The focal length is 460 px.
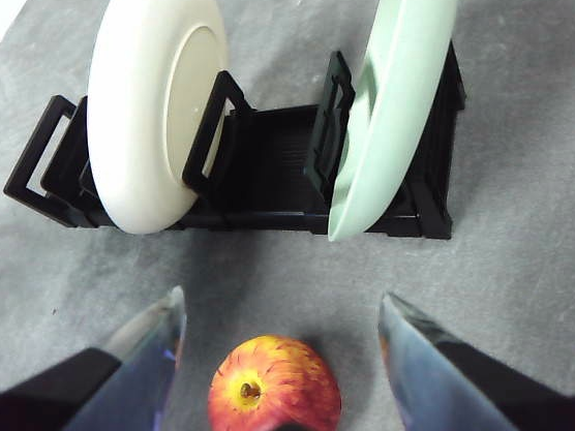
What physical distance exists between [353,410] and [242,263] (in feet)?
0.470

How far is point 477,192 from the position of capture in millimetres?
314

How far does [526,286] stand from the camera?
27.5 centimetres

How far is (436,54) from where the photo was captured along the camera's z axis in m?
0.191

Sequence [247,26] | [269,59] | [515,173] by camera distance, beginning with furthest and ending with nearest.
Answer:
[247,26] → [269,59] → [515,173]

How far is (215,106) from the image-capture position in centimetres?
36.8

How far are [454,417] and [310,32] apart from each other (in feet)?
1.435

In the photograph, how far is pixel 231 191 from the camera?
0.400 m

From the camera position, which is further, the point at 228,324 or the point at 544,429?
the point at 228,324

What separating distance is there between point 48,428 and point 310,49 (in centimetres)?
43.9

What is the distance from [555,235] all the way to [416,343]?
0.217m

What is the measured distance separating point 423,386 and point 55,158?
1.395 feet

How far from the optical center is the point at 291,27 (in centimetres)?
48.6

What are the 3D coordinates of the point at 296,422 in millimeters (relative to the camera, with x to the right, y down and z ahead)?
(4, 106, 240)

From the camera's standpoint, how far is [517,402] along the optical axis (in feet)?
0.251

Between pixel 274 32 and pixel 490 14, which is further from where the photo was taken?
pixel 274 32

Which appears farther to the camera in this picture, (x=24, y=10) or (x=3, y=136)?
(x=24, y=10)

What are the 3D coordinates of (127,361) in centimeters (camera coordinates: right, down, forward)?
(-3.2, 2.9, 9.3)

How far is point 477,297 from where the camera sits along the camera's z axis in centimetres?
28.5

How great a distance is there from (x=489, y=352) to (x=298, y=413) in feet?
0.379

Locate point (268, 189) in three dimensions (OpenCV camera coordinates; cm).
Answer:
(-1.6, -2.2, 39.5)

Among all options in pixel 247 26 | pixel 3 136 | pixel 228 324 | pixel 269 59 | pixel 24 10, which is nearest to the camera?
pixel 228 324

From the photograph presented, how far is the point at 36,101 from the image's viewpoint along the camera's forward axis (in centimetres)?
67.4
